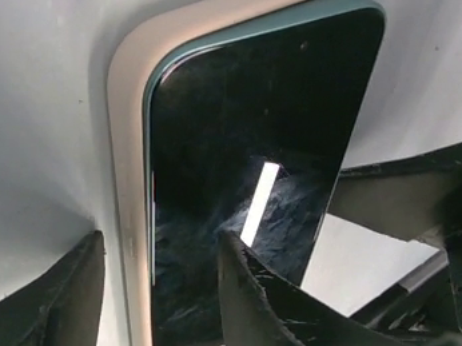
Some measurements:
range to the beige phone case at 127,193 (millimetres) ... 138
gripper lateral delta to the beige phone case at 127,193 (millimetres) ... left by 8
